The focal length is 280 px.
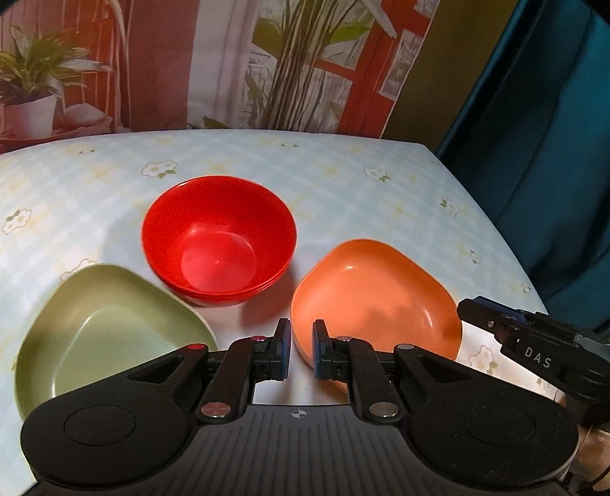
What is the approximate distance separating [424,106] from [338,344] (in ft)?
1.932

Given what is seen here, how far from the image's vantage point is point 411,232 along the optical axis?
1.074 feet

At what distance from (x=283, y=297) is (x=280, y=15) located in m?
0.399

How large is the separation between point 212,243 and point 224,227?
0.062ft

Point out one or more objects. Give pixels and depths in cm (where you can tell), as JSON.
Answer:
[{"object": "teal curtain", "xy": [553, 153]}, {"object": "orange plate", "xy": [376, 301], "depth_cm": 23.7}, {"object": "table", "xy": [343, 183], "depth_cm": 35.9}, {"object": "green plate", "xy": [107, 328], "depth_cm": 16.5}]

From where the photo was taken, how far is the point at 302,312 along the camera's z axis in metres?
0.207

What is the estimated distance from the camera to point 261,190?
0.223m

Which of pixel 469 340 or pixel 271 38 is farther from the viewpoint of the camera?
pixel 271 38

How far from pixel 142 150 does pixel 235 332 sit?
0.278m

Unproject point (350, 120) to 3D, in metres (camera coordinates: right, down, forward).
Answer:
(0.093, -0.252, 0.481)

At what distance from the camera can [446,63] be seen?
419mm

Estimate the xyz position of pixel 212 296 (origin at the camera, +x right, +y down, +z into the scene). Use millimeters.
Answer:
(-52, 24, 160)

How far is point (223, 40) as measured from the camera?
323 mm

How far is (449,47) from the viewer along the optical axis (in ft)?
1.261

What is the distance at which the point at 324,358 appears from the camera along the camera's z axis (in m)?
0.099

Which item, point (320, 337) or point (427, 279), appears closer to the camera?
point (320, 337)

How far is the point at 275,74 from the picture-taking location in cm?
38.8
